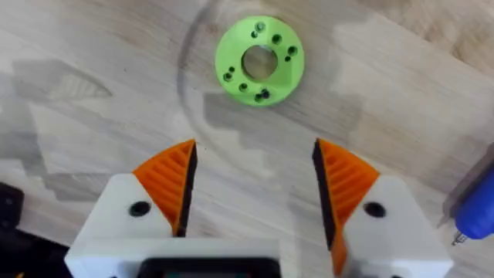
Is the green disc at (x=261, y=31) or is the screwdriver at (x=474, y=219) the farther one from the camera? Return JSON. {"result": "screwdriver"}
Please work out how wide the green disc at (x=261, y=31) is. Measure in inches. Return JSON. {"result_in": 3.4}
